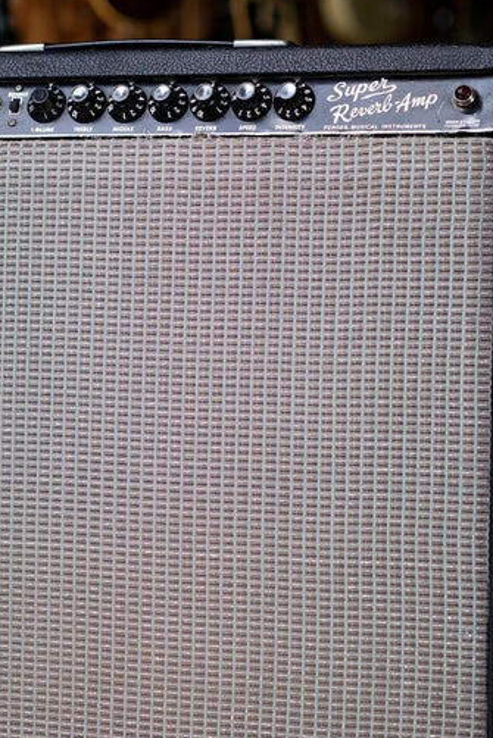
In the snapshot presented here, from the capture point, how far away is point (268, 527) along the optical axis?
1389mm

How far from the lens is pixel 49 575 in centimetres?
144

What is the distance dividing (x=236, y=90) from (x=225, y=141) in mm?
37

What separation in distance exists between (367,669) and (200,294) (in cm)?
27

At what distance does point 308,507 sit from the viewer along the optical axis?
138 centimetres

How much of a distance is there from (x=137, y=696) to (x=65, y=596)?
84 millimetres

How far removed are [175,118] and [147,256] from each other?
10 cm

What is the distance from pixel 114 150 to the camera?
4.63ft

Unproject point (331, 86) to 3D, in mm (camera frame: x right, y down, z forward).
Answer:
(57, -188, 1377)

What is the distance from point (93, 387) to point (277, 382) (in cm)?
13

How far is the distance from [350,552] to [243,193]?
25cm

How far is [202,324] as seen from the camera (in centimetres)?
140

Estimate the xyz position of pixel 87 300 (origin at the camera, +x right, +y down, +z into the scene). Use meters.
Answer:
(-0.11, -0.05, 1.42)

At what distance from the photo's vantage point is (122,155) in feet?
4.62

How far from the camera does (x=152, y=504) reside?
4.63 ft

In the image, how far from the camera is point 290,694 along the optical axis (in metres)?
1.39

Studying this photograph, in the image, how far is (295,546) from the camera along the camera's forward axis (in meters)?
1.38

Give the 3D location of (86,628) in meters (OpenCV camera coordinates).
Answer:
(-0.11, 0.18, 1.43)
